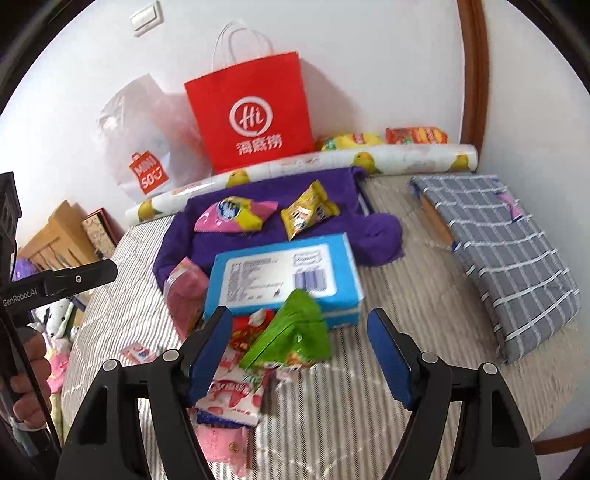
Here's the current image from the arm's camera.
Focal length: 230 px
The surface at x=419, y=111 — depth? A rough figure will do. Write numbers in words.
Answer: four hundred fifty-seven millimetres
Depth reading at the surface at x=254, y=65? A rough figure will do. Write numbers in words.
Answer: three hundred four millimetres
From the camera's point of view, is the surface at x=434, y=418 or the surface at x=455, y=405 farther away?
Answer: the surface at x=455, y=405
